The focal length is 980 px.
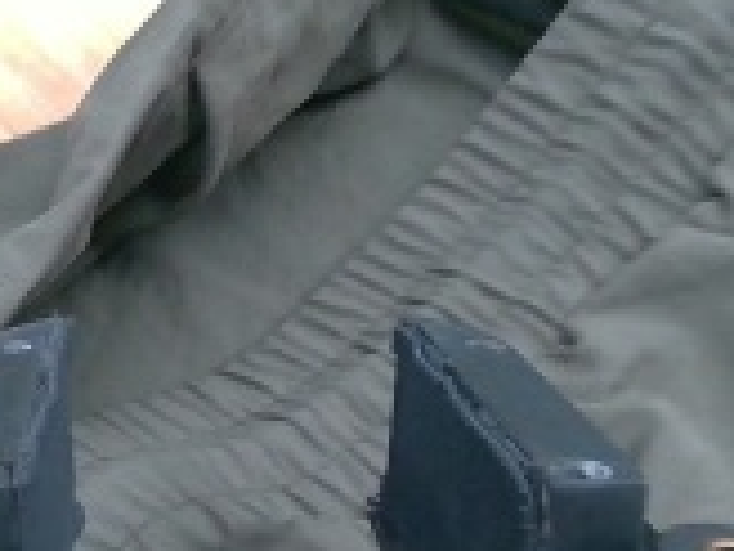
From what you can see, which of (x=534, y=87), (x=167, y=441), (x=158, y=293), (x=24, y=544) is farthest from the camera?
(x=534, y=87)

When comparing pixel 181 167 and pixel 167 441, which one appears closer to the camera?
pixel 167 441

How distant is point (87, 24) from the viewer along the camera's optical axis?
0.278 metres

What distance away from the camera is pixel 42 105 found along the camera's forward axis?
9.99 inches

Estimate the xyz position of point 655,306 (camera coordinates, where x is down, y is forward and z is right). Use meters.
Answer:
(0.007, 0.218, 0.058)

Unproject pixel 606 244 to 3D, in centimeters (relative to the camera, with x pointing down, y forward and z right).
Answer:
(-0.6, 22.8, 5.0)

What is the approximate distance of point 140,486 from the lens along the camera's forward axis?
0.554ft

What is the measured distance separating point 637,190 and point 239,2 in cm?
10.0

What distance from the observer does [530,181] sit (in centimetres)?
23.5

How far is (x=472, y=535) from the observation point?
0.082 meters

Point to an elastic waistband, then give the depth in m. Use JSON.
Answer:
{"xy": [458, 185], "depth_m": 0.232}

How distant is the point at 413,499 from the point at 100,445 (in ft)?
0.340

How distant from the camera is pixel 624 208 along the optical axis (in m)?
0.234

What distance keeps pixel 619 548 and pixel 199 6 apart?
147 millimetres

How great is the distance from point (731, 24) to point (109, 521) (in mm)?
172

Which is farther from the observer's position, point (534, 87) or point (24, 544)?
point (534, 87)

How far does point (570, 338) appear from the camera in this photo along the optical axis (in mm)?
211

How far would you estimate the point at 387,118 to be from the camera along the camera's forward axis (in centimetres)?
24.7
